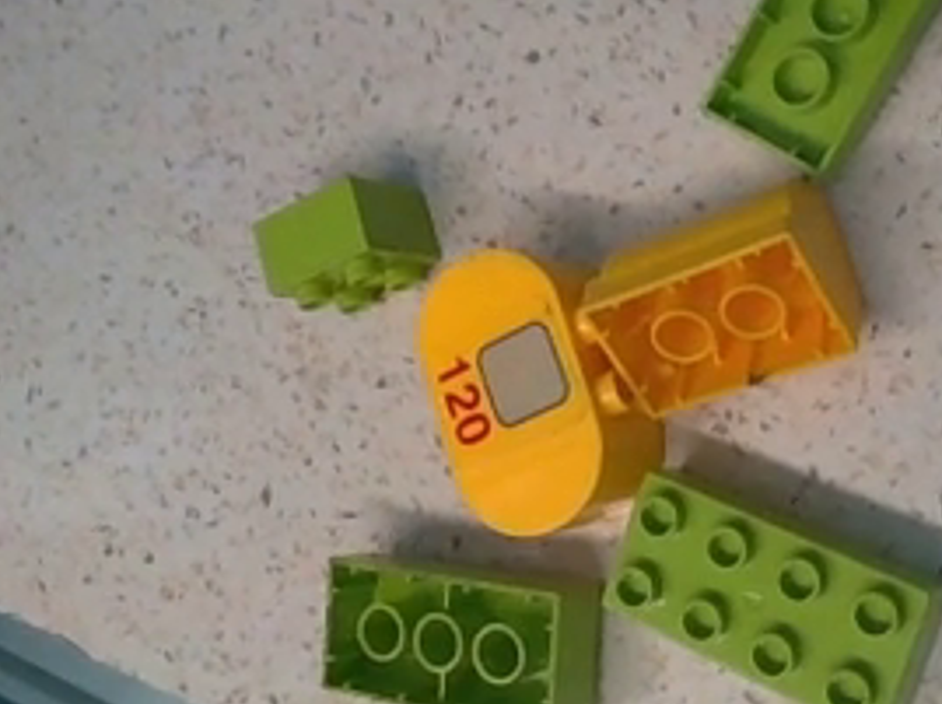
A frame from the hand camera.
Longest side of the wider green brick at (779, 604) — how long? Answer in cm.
6.4 cm
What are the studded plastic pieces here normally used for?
They're toy building bricks, used for snapping together to build things in play.
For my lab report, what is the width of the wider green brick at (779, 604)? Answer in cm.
3.3 cm
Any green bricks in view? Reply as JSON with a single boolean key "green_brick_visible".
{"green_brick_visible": true}
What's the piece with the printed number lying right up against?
It's right up against an orange-yellow brick that shows its hollow underside.
